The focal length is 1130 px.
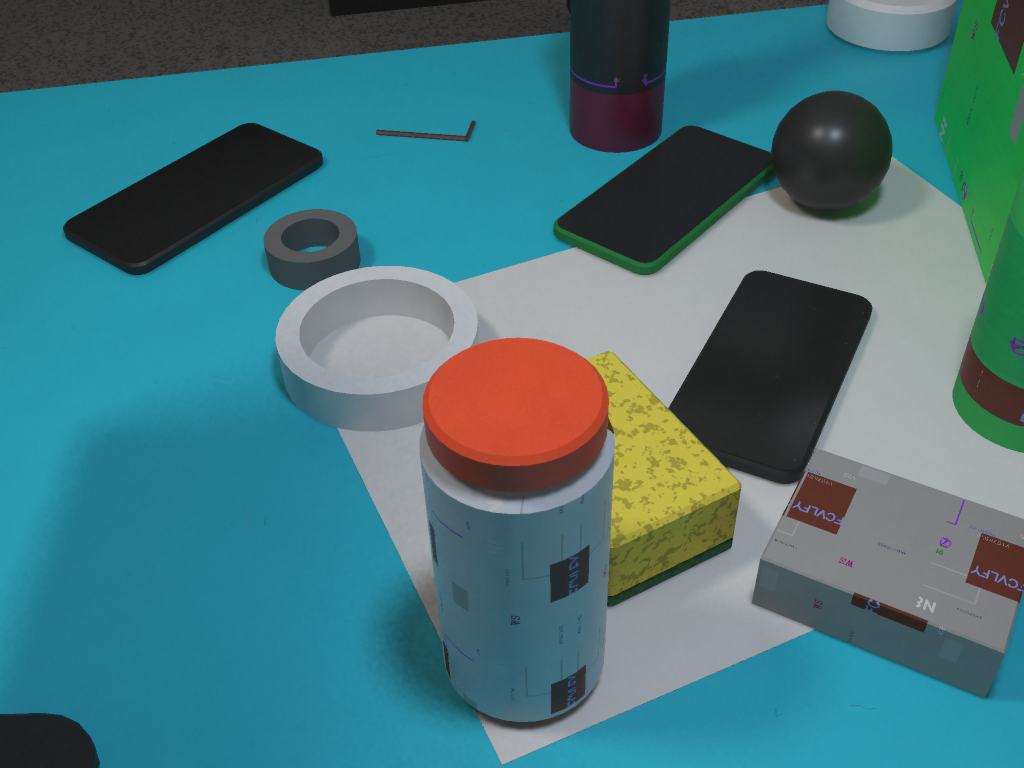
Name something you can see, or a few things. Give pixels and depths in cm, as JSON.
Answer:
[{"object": "box", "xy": [896, 570], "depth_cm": 42.9}]

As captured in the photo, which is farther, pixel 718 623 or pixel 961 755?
pixel 718 623

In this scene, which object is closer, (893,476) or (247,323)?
(893,476)

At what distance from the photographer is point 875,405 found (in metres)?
0.54

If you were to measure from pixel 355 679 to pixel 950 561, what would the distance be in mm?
232

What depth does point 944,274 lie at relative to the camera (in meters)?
0.61

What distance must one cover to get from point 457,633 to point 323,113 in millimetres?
470

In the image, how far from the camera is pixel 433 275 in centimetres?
58.4

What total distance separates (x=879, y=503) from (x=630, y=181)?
11.33 inches

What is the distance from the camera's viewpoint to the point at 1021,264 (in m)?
0.47

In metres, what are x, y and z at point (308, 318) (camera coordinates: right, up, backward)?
(-0.102, 0.033, -0.568)

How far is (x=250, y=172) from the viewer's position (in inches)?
27.33

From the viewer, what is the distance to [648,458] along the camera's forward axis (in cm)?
46.2

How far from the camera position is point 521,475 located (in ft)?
1.08

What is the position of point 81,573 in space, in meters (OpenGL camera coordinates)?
(-0.182, -0.080, -0.477)

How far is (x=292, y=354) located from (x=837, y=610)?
0.895 feet

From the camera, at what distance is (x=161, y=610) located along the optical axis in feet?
1.52

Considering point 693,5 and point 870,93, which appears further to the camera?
point 693,5
